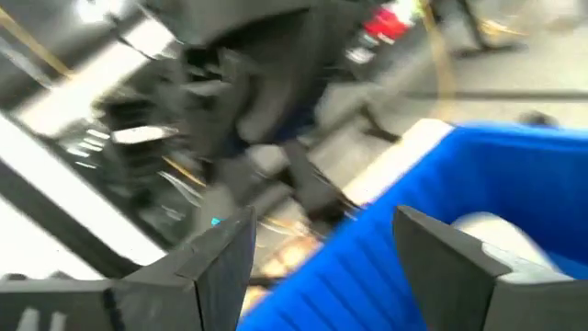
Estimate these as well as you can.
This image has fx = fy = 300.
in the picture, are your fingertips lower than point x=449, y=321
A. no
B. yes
A. no
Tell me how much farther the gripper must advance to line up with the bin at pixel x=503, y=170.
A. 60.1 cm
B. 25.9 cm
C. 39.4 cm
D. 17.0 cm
B. 25.9 cm
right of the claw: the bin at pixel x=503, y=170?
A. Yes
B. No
A. Yes
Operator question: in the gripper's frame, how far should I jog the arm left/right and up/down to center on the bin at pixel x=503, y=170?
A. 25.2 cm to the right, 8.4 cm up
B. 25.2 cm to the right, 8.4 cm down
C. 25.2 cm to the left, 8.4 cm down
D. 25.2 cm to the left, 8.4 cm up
B. 25.2 cm to the right, 8.4 cm down
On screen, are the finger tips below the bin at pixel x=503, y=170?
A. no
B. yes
B. yes
